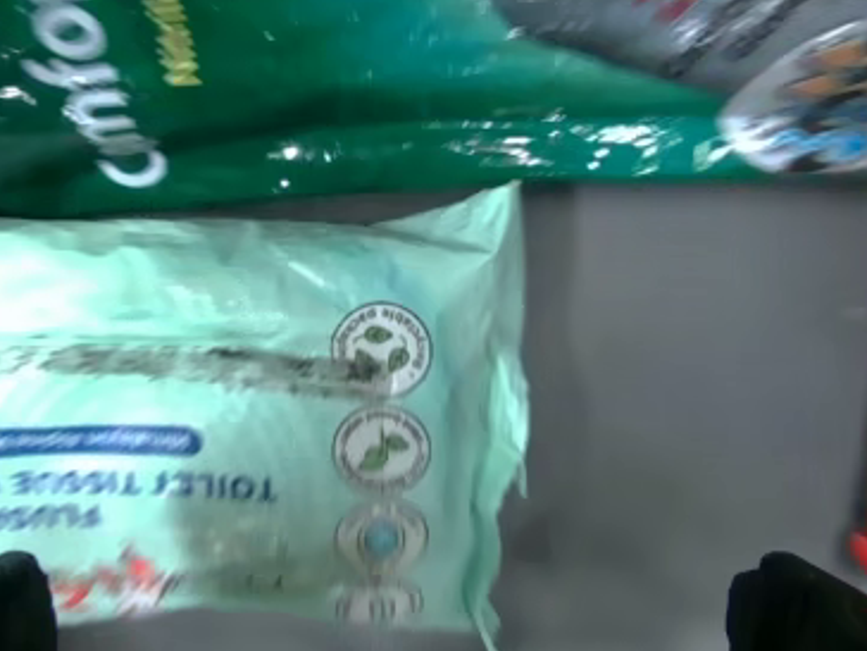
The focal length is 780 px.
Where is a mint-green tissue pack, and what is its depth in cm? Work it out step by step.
Pixel: (194, 404)
Opposite edges: (116, 220), (123, 614)
Size in pixels = √((123 − 116)² + (614 − 220)²) = 394 px
Physical size ≈ 5.9 cm
Depth = focal length × physical size / size in pixels = 780 × 5.9 / 394 = 11.7 cm
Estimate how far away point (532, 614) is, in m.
0.166
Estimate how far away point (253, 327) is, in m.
0.106
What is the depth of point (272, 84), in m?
0.095
